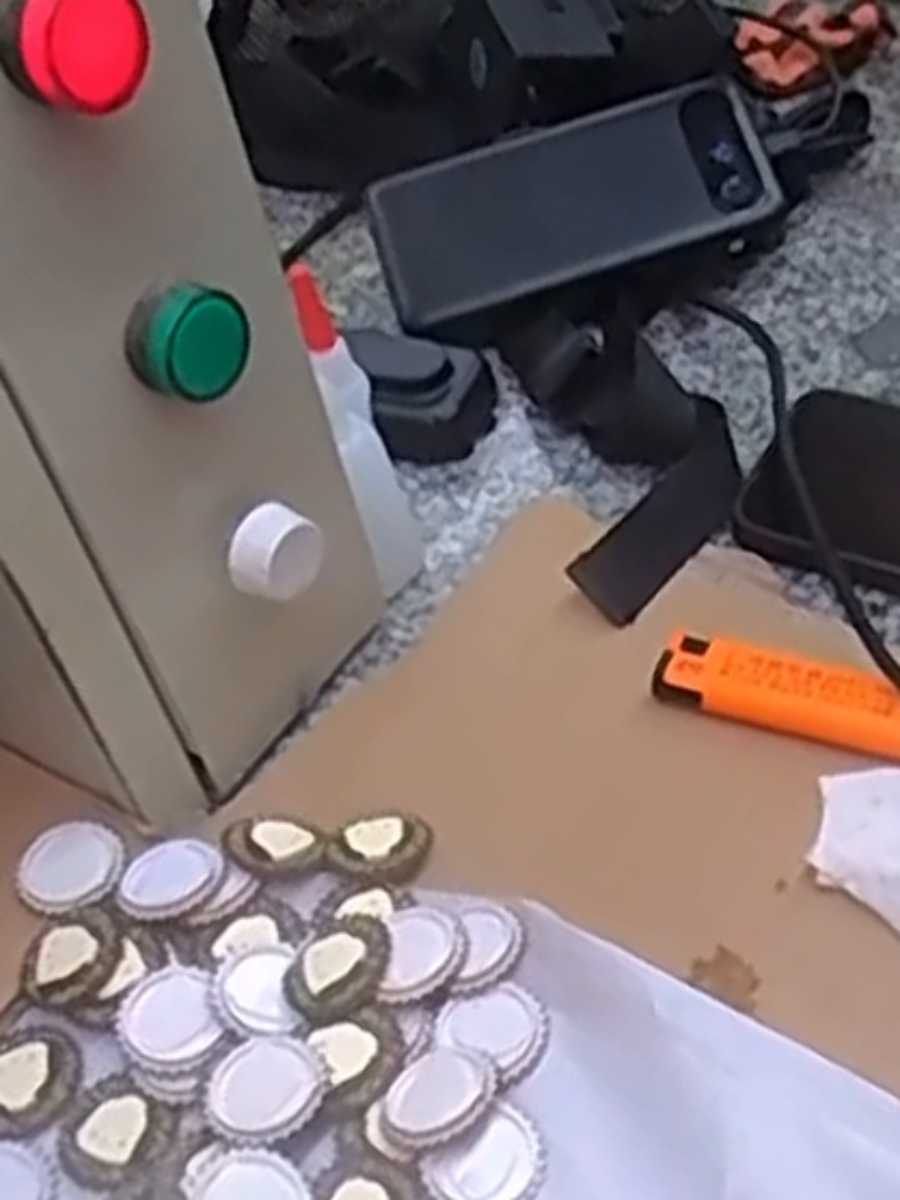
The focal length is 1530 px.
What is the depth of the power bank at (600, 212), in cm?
60.0
